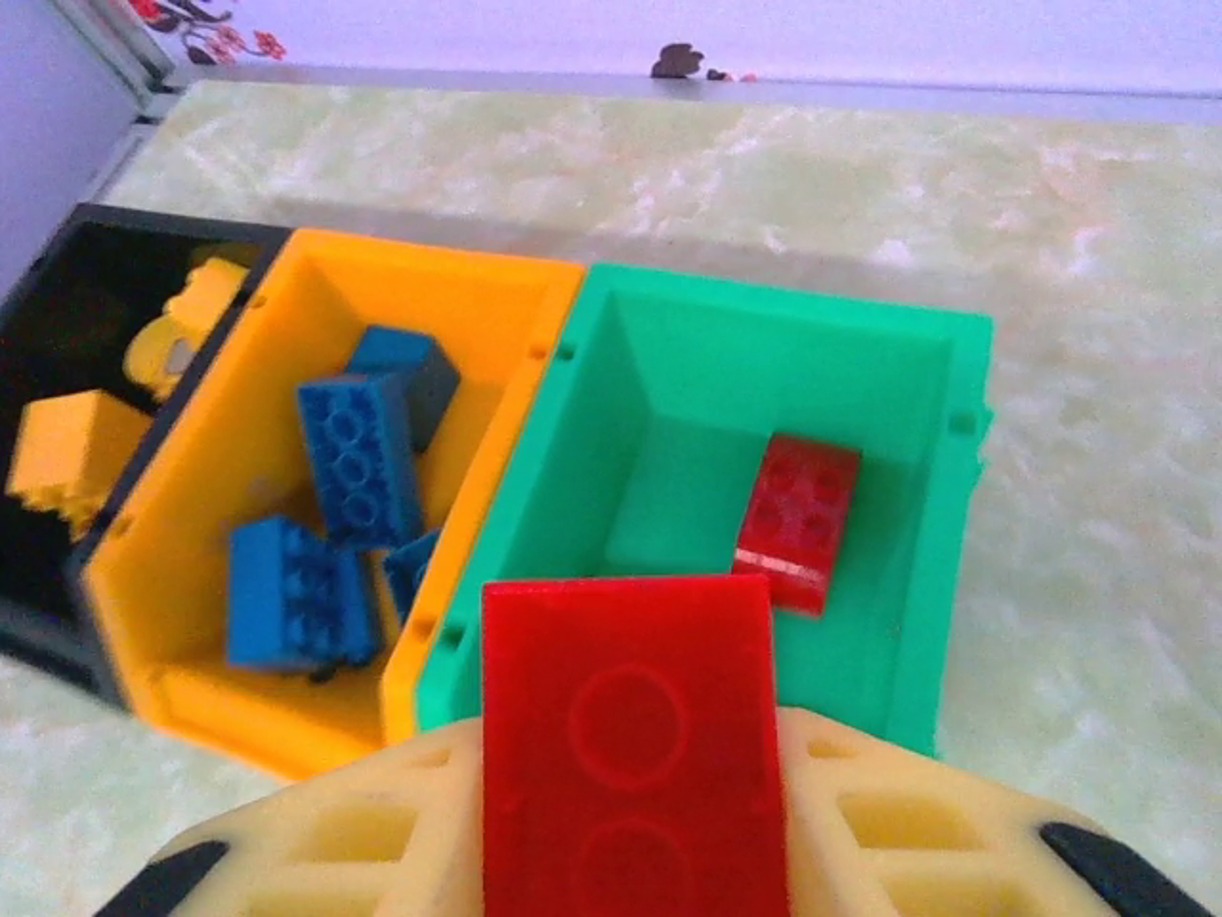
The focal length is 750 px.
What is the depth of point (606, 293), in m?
0.232
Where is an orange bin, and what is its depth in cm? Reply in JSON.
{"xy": [478, 287], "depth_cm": 25.5}
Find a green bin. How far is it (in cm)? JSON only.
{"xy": [900, 383], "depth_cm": 22.1}
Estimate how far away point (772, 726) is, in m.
0.074
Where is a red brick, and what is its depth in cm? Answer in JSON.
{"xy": [631, 736], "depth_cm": 7.4}
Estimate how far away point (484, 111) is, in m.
0.406
